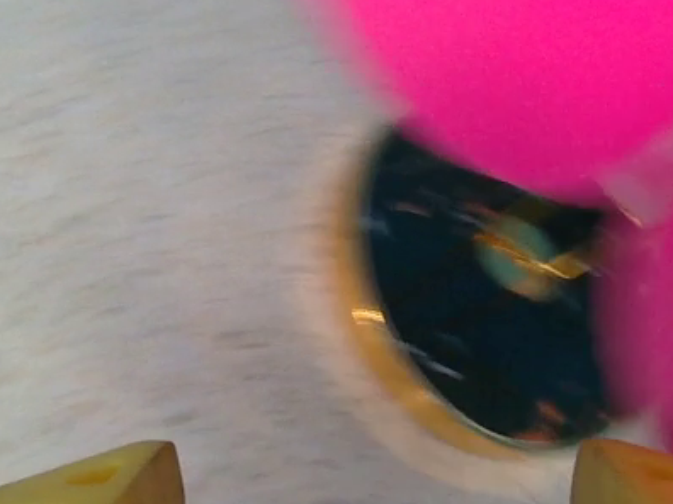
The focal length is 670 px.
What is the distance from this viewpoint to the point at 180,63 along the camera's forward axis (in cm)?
25.6

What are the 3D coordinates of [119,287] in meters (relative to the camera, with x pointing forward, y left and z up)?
(0.215, 0.069, -0.011)

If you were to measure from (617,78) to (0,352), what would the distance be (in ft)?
0.590

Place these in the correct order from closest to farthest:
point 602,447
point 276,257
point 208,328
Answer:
point 602,447, point 208,328, point 276,257

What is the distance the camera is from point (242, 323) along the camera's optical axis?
22.8cm

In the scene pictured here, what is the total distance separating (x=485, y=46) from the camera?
0.090 m

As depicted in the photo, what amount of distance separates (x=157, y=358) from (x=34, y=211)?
6.1cm

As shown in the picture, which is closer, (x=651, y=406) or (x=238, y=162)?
(x=651, y=406)

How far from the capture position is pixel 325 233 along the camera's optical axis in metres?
0.255

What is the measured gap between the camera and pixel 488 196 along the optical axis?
27.0cm

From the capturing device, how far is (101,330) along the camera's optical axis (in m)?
0.208

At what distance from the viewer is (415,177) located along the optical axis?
25.8cm

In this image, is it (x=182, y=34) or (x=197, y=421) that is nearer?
(x=197, y=421)

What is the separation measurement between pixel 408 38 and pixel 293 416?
0.155m

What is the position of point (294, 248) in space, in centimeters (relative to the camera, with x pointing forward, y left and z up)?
(24.7, 1.5, 0.1)

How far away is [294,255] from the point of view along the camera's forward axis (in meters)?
0.246

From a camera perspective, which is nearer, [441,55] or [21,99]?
[441,55]

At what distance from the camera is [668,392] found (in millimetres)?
98

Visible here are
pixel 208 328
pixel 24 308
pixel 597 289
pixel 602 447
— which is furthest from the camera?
pixel 597 289

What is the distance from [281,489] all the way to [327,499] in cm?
1.6

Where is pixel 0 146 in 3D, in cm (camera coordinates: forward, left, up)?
(21.6, 10.7, 3.4)

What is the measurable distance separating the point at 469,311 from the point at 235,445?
95 mm

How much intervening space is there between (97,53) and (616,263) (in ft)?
0.739
